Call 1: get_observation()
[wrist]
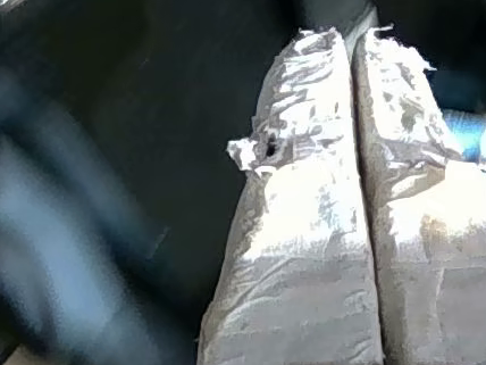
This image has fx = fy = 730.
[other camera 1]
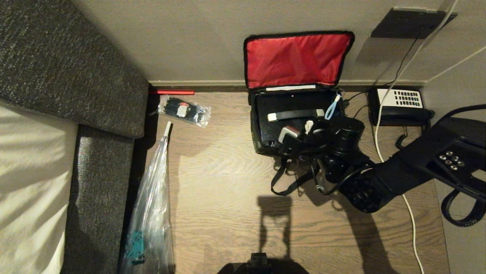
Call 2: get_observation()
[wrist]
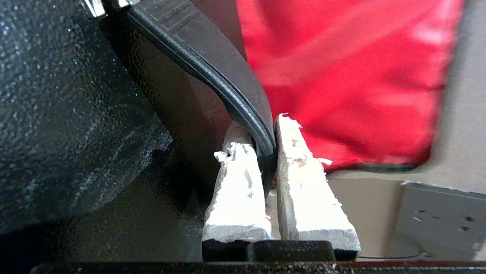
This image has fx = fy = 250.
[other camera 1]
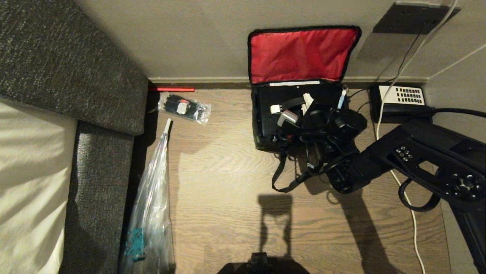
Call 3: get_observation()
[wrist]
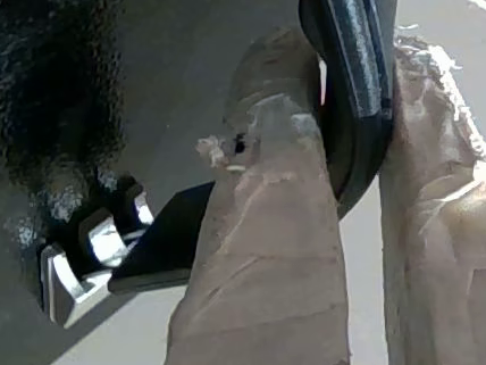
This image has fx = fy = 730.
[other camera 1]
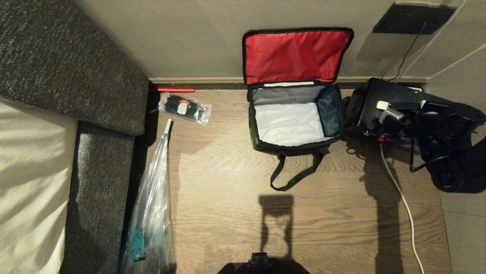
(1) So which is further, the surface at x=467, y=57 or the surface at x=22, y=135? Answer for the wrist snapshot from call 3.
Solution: surface at x=467, y=57
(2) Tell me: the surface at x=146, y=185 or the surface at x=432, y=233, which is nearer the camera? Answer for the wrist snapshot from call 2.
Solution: surface at x=146, y=185
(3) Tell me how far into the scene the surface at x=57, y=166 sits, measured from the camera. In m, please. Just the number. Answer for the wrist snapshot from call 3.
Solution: 0.129
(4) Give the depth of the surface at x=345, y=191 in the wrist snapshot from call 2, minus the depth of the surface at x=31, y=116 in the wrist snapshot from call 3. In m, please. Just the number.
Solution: 0.217
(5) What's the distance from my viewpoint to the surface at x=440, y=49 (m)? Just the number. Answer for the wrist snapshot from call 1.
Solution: 0.308
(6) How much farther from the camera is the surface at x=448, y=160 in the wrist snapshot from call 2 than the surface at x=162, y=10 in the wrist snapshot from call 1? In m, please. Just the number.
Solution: 0.043
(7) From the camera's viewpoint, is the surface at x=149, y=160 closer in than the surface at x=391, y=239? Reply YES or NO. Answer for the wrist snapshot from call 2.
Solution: YES.
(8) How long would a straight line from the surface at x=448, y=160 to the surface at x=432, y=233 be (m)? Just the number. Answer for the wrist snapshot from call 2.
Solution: 0.115
